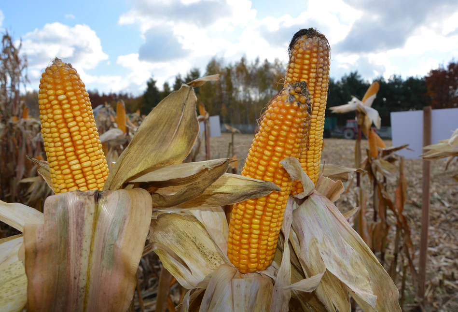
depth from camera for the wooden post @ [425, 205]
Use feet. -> 6.8 feet
